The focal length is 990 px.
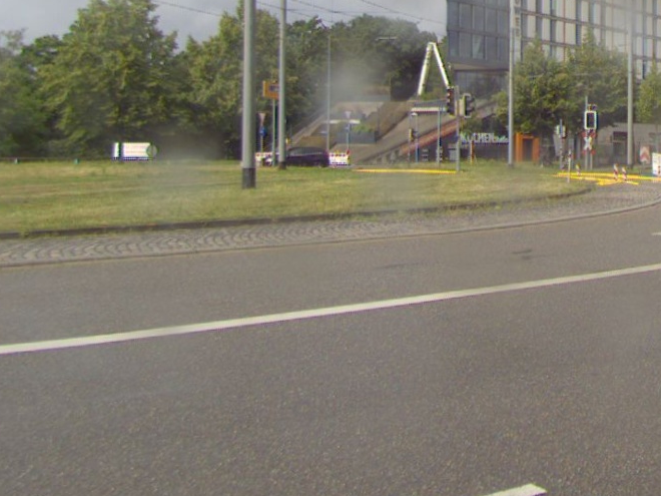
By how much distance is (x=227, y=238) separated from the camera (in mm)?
12756

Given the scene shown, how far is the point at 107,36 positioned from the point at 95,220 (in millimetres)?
59333

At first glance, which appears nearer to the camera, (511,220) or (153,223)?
(153,223)

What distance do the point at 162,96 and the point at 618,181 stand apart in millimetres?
45031

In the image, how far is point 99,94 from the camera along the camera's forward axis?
7167cm

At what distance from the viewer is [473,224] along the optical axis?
48.0 feet

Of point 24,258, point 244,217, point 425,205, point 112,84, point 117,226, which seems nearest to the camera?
point 24,258

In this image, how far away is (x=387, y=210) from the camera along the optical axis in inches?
634

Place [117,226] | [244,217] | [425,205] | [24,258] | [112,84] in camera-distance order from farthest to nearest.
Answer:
[112,84] → [425,205] → [244,217] → [117,226] → [24,258]

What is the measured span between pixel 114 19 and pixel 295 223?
60822 mm

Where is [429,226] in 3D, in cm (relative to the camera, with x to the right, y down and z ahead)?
(146, -29, 1445)

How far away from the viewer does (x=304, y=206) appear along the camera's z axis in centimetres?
1588

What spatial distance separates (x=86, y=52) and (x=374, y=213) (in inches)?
2321

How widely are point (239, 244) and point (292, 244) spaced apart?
2.07 feet

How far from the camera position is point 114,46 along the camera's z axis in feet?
226

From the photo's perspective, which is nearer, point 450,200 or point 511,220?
point 511,220

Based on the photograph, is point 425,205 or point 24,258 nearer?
point 24,258

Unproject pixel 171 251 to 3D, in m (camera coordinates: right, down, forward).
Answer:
(-1.72, 0.00, 11.87)

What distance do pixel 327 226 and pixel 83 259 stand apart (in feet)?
11.8

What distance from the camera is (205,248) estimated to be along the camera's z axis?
40.0 feet

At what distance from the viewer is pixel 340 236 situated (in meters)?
13.4

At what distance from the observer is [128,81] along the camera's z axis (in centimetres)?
7005

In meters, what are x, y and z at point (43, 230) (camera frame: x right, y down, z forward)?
(-3.42, -0.25, 13.19)
